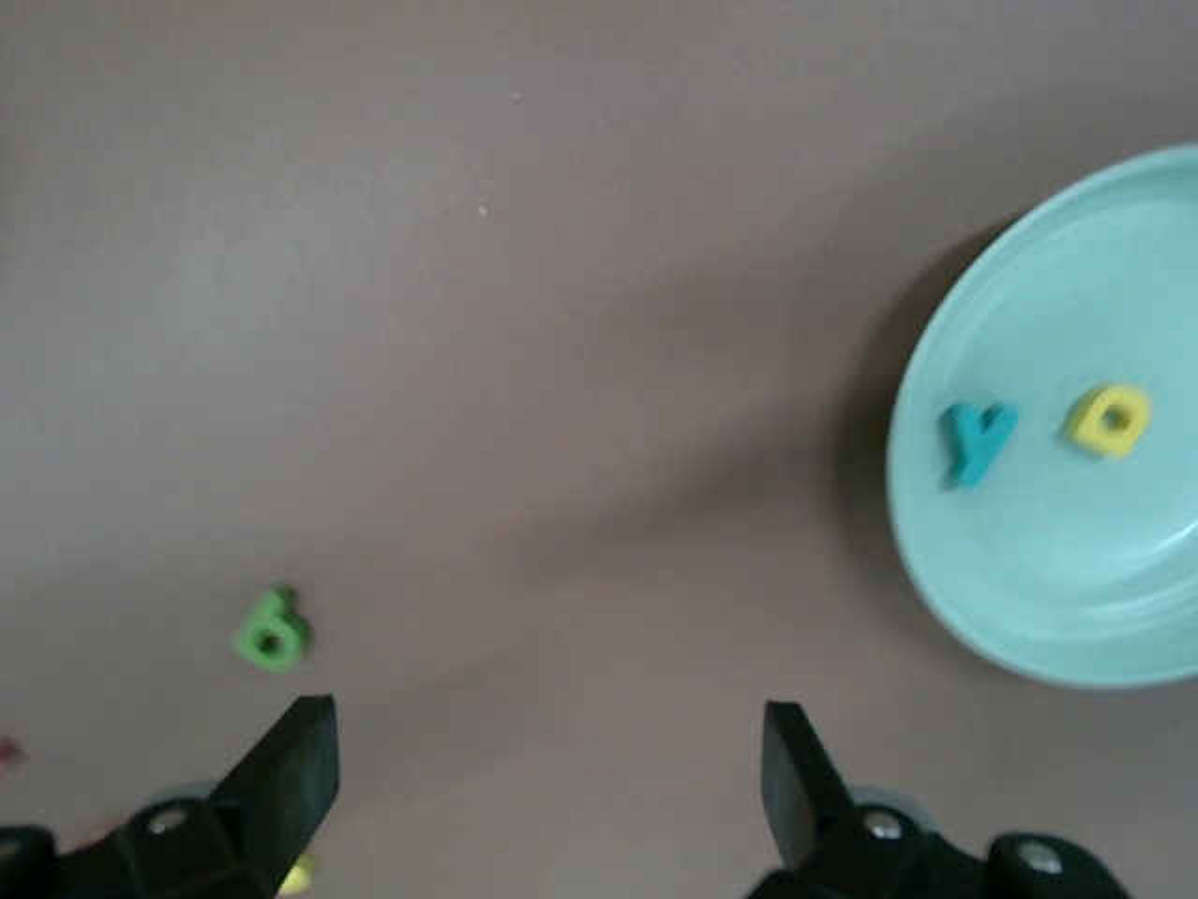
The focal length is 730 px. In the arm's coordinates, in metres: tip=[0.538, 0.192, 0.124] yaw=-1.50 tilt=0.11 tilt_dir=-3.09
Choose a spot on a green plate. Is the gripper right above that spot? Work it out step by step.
Green plate: pixel (1124, 602)
Going straight down, the gripper lands at: (573, 528)
Offset right in the image ~ 0.227 m
Offset up in the image ~ -0.035 m
Image right, in the arm's axes = (cos(yaw), sin(yaw)) = (cos(-1.50), sin(-1.50)) = (0.071, -0.997)
Image up, in the arm's axes = (-sin(yaw), cos(yaw)) = (0.997, 0.071)
Move = offset right * image right + offset up * image up = 0.227 * (0.071, -0.997) + (-0.035) * (0.997, 0.071) = (-0.019, -0.229) m
Goal = tip + move = (0.538, 0.192) + (-0.019, -0.229) = (0.519, -0.037) m
Distance to move = sqrt((-0.019)**2 + (-0.229)**2) = 0.230 m
Lined up (within 0.02 m)? 0.230 >= 0.02, so no
